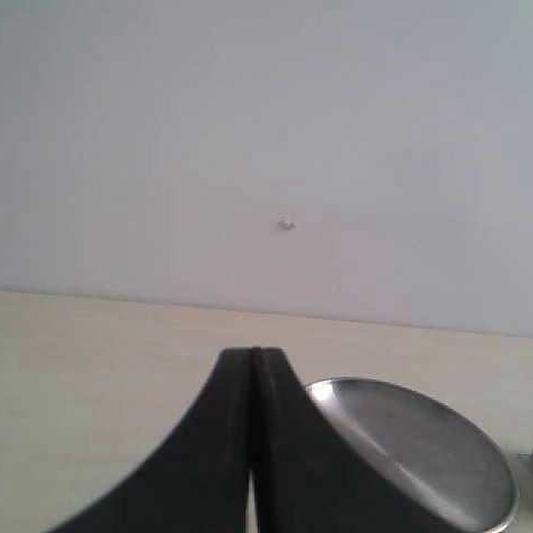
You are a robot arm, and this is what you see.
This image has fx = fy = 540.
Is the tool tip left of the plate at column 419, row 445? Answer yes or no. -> yes
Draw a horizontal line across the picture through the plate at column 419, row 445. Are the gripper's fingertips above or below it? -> above
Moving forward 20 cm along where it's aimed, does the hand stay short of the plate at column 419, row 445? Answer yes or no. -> yes
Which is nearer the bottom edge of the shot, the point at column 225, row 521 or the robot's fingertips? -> the point at column 225, row 521
